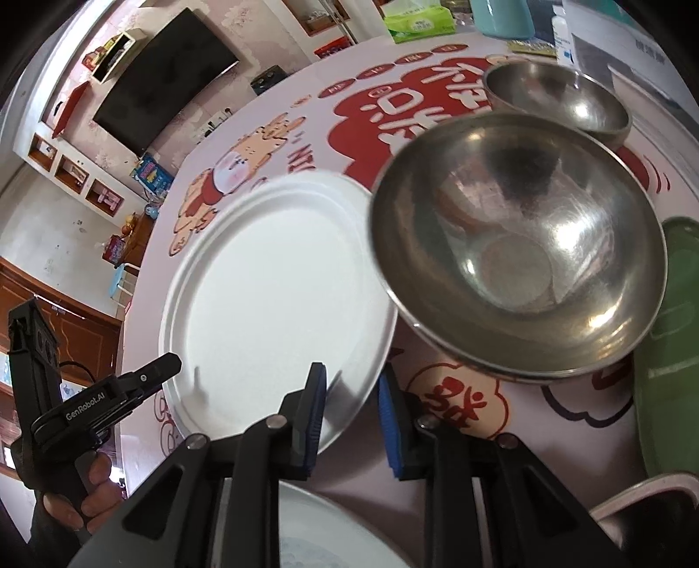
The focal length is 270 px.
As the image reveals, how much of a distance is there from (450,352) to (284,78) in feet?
5.882

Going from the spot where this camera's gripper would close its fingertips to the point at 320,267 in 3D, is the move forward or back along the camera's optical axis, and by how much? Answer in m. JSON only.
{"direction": "forward", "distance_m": 0.041}

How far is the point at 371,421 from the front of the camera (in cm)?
13.4

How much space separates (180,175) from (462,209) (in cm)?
69.7

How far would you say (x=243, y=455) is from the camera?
2.48 inches

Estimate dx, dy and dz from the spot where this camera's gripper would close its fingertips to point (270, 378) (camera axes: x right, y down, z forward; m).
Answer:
(-0.051, 0.012, 0.027)

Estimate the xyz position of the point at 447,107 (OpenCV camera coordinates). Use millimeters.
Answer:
(95, -191, 199)

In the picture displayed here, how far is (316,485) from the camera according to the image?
0.131 m

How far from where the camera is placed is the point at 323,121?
28.1 cm

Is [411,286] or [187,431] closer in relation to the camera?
[411,286]

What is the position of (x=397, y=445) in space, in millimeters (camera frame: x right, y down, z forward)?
(14, 43, 71)

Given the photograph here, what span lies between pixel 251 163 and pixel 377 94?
0.194 m

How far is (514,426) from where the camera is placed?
0.101 meters

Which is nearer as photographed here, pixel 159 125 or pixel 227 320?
pixel 227 320

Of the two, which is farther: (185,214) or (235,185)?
(185,214)

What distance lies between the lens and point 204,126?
145.3cm

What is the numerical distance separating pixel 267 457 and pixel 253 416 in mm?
98

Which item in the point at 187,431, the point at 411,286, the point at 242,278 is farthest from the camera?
the point at 242,278

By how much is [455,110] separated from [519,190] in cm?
16.8

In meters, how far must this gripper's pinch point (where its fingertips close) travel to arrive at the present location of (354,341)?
0.018

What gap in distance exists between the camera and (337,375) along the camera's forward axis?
0.124 metres

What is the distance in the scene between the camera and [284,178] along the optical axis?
20.0 centimetres

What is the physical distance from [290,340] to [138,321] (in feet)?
1.126

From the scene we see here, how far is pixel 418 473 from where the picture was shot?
0.065 m

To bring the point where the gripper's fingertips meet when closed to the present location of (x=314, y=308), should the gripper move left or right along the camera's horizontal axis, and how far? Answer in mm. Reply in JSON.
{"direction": "left", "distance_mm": 23}

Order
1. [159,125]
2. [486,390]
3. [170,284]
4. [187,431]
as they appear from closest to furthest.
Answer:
[486,390]
[187,431]
[170,284]
[159,125]

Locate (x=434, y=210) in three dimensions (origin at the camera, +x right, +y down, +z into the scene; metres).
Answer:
(0.034, -0.037, 0.100)
